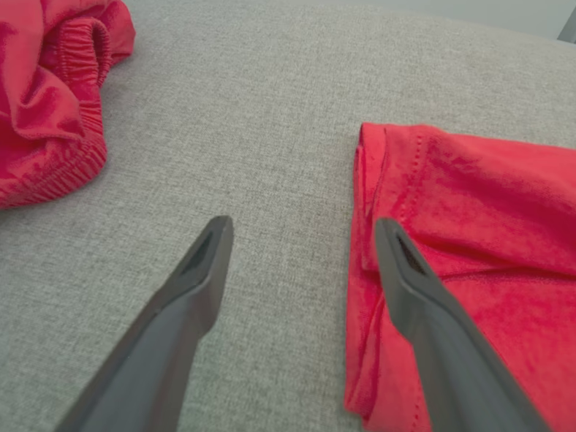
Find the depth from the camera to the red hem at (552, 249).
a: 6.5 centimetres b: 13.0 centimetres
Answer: b
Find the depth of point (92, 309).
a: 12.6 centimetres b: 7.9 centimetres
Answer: a
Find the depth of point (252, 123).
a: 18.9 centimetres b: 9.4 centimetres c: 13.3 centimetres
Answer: a
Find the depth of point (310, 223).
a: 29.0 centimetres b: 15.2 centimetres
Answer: b
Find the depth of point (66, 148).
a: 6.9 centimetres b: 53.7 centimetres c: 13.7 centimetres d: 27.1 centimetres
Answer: c
